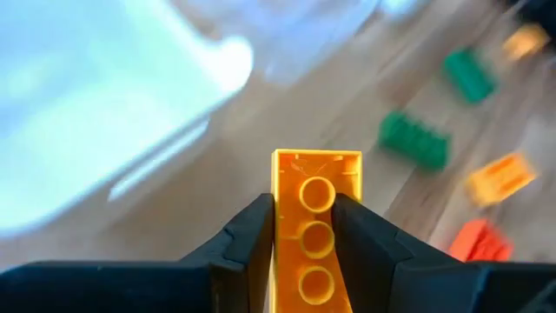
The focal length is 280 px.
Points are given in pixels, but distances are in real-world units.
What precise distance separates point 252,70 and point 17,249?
0.661 ft

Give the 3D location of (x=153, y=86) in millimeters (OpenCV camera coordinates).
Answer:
(-97, -56, 215)

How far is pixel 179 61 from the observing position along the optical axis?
232 millimetres

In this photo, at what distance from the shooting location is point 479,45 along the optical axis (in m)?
0.391

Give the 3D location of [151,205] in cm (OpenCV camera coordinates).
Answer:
(-8.5, 3.1, 18.5)

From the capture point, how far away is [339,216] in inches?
3.61

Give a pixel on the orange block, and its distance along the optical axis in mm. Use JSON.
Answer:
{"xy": [316, 228], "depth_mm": 98}

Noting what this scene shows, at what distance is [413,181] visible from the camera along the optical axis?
10.25 inches

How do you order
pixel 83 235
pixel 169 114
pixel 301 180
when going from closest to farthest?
pixel 301 180 < pixel 83 235 < pixel 169 114

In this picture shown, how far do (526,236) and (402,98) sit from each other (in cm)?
18.4

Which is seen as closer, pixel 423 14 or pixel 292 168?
pixel 292 168

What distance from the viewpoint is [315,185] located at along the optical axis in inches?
3.90

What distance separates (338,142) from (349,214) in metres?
0.171

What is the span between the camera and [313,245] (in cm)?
9.8

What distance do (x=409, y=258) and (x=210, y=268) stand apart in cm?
4.5

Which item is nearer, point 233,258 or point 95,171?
point 233,258

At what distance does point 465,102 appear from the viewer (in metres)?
0.330

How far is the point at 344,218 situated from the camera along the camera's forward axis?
8.7 centimetres
